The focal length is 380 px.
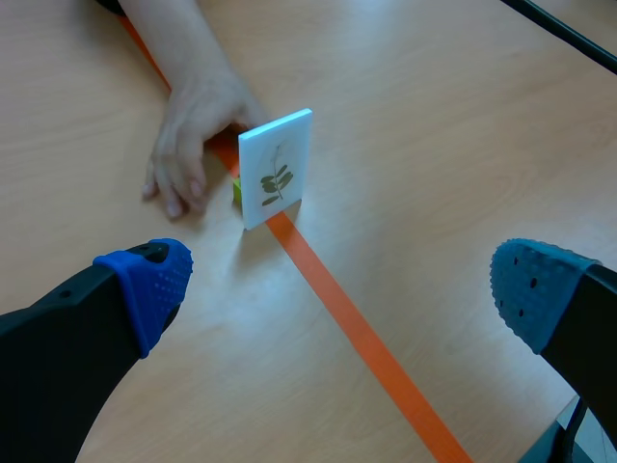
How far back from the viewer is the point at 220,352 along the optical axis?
0.252 m

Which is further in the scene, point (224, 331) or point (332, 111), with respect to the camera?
point (332, 111)

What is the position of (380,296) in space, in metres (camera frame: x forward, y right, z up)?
(0.290, 0.052, -0.044)

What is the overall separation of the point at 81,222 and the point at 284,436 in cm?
21.3

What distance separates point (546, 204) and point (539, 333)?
0.329 metres

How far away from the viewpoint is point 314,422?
0.783ft

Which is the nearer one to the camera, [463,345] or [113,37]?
[463,345]

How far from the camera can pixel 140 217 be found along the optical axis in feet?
0.961

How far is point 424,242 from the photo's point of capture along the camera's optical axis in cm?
32.2

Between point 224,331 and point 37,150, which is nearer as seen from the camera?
point 224,331

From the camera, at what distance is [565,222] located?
0.358m

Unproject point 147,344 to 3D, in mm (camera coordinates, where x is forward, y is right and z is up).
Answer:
(93, -41, -26)

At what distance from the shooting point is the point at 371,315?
0.281m

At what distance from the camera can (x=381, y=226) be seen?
0.324 m

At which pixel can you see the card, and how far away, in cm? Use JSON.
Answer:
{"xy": [276, 181], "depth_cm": 28.3}

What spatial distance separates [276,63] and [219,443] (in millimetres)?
365

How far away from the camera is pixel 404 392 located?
25.6 centimetres

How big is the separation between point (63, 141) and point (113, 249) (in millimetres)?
119
